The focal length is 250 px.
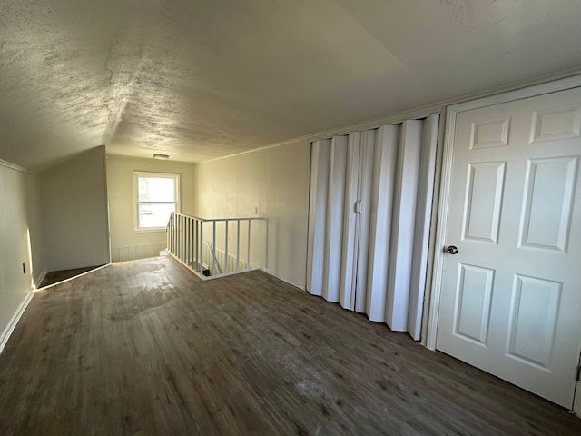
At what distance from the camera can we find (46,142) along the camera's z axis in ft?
8.11

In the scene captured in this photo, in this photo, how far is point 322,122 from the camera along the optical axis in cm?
268

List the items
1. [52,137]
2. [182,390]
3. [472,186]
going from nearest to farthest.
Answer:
[182,390] → [472,186] → [52,137]

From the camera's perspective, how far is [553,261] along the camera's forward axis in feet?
5.42

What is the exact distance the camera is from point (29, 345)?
6.86 ft

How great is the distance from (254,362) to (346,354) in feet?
2.55

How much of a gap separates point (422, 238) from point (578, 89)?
1.36m

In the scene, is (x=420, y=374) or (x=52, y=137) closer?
(x=420, y=374)

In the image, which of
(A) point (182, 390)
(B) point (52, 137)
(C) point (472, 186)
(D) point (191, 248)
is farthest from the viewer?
(D) point (191, 248)

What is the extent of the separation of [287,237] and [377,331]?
5.89 feet

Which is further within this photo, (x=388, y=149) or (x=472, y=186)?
(x=388, y=149)

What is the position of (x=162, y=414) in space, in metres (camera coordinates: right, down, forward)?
(-0.77, 1.19, 1.49)

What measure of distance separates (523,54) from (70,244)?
19.3 feet

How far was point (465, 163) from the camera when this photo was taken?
202cm

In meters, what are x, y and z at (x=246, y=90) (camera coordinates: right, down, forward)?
(-0.33, -0.96, 1.85)

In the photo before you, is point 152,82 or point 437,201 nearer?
point 152,82

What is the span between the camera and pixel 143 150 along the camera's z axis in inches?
186

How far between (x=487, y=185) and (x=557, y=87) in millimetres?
698

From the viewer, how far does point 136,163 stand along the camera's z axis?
5852mm

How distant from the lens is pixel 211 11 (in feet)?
3.44

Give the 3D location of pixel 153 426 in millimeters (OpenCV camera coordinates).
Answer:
(-781, 1191, 1415)

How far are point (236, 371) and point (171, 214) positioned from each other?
170 inches

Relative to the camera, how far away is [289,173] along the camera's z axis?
144 inches
